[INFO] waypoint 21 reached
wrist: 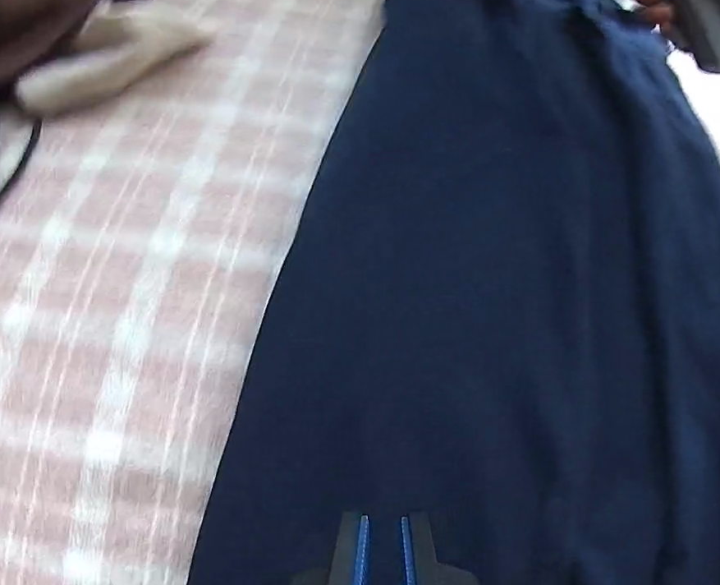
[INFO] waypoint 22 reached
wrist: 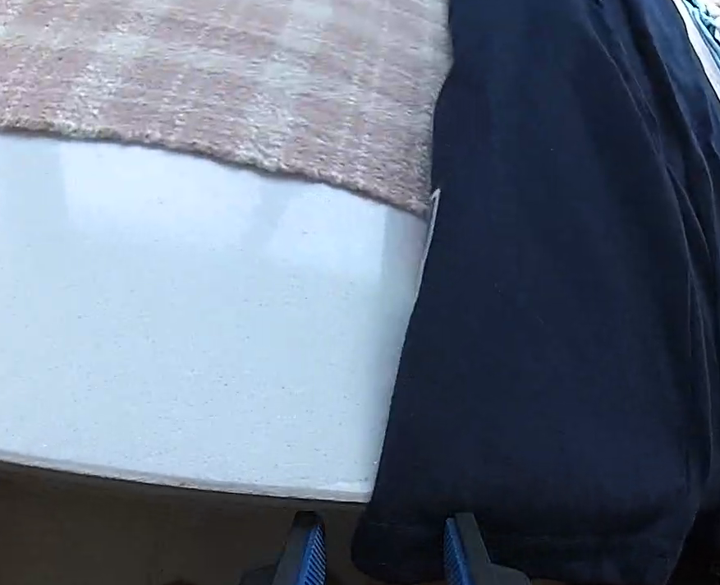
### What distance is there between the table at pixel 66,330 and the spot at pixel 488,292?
10.5cm

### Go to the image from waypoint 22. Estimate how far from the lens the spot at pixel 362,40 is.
16.3cm

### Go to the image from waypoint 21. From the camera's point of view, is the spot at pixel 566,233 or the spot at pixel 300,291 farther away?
the spot at pixel 566,233

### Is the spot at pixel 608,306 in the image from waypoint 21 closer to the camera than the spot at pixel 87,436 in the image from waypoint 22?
no

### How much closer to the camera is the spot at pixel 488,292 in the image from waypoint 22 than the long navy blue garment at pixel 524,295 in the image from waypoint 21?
7.5cm

